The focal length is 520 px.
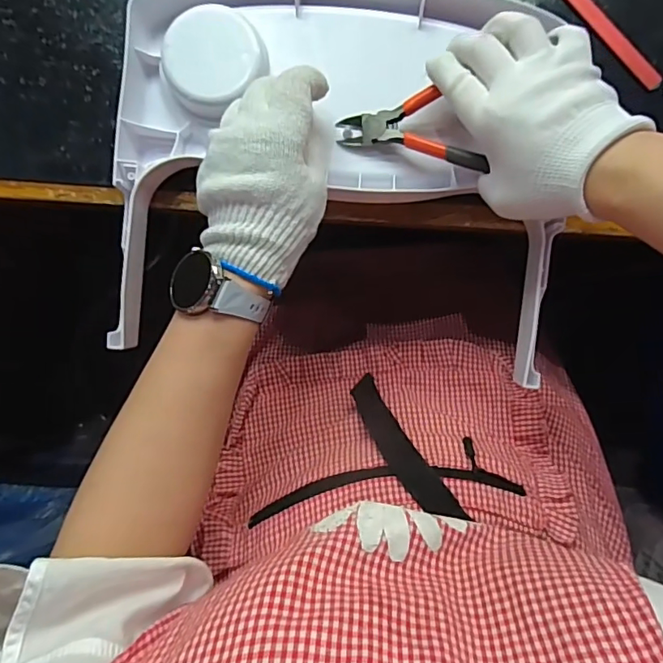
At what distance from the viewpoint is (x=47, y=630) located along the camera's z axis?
26.4 cm

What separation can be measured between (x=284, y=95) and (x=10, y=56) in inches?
9.73

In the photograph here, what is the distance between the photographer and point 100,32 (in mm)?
418

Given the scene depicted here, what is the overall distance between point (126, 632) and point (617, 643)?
0.225 m

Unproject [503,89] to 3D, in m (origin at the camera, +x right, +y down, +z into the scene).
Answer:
(0.106, -0.149, 0.317)

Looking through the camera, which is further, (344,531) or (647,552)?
(647,552)

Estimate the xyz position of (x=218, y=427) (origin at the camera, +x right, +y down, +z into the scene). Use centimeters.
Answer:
(-7.3, 6.3, 34.7)

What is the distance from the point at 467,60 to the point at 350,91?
3.75 inches

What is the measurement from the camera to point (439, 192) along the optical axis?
39.0 centimetres

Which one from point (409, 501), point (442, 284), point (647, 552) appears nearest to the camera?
point (409, 501)

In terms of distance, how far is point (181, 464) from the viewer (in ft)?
1.064

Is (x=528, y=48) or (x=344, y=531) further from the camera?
(x=528, y=48)

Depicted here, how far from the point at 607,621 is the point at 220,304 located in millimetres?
253

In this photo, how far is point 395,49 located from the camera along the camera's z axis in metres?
0.394

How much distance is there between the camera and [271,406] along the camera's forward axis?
0.501 m

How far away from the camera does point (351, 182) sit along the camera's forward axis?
0.394m

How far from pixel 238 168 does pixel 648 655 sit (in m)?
0.312

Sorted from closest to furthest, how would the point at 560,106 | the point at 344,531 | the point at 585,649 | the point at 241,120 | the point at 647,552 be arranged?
the point at 585,649 → the point at 344,531 → the point at 560,106 → the point at 241,120 → the point at 647,552

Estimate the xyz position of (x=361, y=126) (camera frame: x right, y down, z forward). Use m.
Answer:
(0.023, -0.153, 0.389)

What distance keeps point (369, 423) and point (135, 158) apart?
0.274 m

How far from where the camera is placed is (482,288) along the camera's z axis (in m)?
0.663

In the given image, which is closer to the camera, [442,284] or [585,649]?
[585,649]

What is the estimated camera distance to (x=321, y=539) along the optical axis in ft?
0.858
